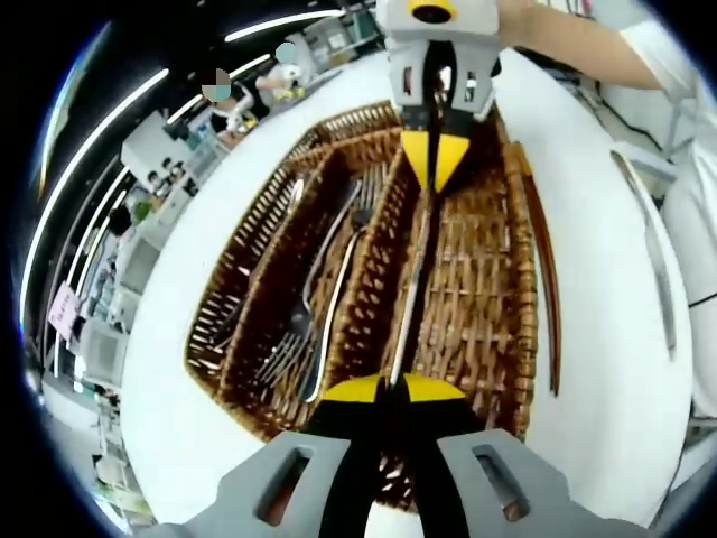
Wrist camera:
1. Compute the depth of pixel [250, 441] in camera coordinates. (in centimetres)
The camera is 15.4 centimetres from pixel [250, 441].
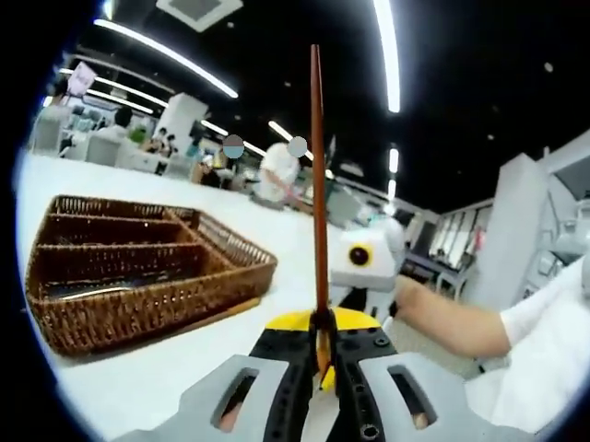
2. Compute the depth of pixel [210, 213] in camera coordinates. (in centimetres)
The camera is 57.6 centimetres from pixel [210, 213].
